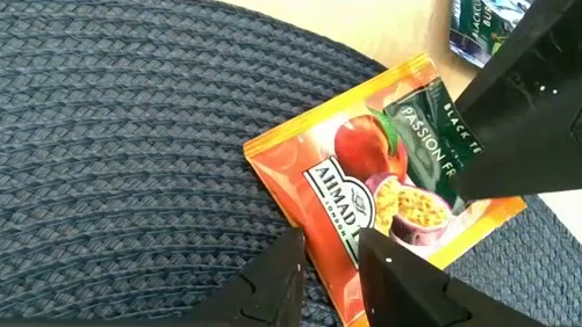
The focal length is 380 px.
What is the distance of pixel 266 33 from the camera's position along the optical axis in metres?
0.134

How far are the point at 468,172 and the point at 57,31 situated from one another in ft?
0.435

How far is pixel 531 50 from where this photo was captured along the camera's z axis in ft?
0.369

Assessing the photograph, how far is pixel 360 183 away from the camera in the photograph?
119mm

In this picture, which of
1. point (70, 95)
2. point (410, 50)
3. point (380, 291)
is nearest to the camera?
point (380, 291)

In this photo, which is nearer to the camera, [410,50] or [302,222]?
[302,222]

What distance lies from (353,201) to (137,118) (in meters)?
0.069

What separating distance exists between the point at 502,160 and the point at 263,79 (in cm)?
7.9

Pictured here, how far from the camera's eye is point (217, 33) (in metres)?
0.127

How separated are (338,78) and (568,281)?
0.414 feet

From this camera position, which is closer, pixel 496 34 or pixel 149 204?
pixel 149 204

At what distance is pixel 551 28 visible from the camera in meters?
0.109

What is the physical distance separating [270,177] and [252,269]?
4.1cm

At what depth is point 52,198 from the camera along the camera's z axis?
97 mm

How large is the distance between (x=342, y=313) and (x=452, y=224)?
47 mm

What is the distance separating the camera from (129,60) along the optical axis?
0.375 ft

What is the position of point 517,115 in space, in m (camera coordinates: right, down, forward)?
(0.071, -0.015, 0.119)

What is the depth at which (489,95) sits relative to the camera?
0.121 m

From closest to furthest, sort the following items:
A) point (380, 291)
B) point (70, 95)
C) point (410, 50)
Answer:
point (380, 291)
point (70, 95)
point (410, 50)

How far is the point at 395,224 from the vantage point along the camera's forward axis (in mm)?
119

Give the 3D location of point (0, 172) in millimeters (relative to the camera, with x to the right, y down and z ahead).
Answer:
(-74, 2, 94)

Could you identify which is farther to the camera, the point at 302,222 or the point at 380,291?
the point at 302,222

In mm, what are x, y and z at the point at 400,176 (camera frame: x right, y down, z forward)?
(35, 4, 123)
